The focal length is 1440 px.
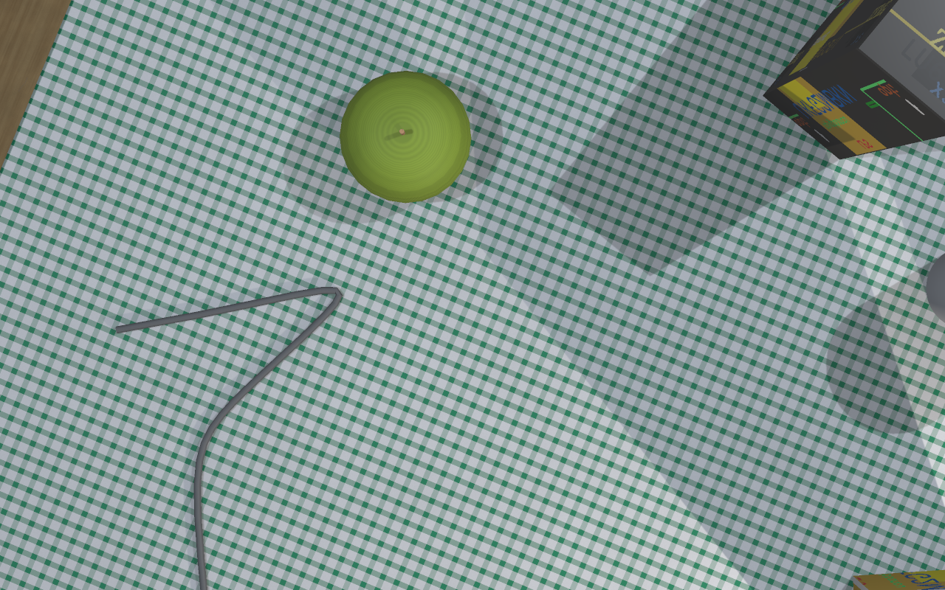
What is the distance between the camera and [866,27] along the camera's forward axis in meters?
0.649

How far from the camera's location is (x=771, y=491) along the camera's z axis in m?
0.843

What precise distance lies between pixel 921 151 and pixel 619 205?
0.178 m

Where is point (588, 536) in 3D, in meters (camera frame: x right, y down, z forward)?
(0.068, 0.142, 0.844)

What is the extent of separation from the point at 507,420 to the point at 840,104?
263 millimetres

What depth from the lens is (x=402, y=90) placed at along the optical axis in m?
0.774

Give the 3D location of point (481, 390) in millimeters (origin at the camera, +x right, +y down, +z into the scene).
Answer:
(5, 56, 841)

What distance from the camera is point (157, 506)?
0.844m

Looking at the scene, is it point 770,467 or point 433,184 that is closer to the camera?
point 433,184

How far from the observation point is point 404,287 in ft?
2.752

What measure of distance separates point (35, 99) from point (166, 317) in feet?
0.482

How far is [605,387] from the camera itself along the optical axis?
2.758 ft

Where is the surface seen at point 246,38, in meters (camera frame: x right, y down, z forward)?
(-0.131, -0.148, 0.833)

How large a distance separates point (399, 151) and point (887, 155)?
0.288m

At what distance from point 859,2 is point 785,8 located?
0.093 m

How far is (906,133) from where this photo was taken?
688mm

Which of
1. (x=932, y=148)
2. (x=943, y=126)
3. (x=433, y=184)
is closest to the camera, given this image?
(x=943, y=126)

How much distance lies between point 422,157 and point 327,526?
0.229m

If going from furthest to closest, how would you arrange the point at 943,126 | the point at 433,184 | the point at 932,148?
the point at 932,148
the point at 433,184
the point at 943,126

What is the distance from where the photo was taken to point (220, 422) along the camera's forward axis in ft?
2.752

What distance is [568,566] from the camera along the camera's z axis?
0.845 meters

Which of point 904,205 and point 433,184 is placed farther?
point 904,205
